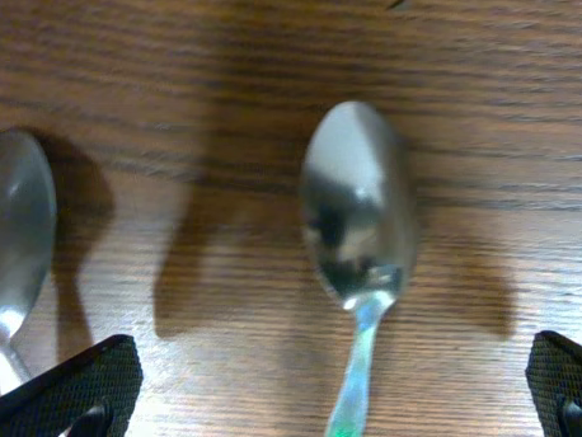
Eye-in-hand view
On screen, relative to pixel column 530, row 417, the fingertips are higher.
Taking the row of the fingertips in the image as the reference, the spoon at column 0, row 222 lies above it.
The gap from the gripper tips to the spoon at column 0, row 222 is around 7.6 cm.
